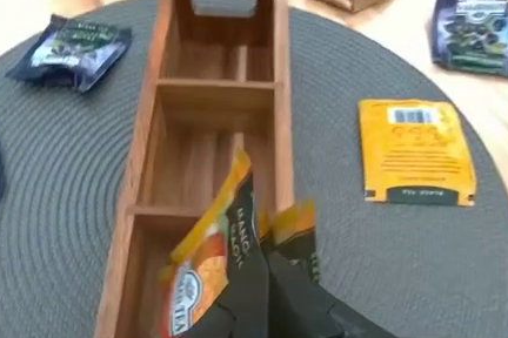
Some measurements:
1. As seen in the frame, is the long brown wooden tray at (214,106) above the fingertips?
Yes.
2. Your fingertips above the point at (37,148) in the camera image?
No.
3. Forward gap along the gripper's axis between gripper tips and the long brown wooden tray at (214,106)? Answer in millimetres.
Approx. 127 millimetres.
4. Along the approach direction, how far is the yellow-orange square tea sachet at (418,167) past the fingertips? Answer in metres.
Something like 0.130 metres.
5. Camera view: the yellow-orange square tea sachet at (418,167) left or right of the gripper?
Confirmed: right.
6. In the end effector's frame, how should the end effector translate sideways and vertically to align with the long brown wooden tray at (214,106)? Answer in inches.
You'd move 0.7 inches to the left and 1.3 inches up.
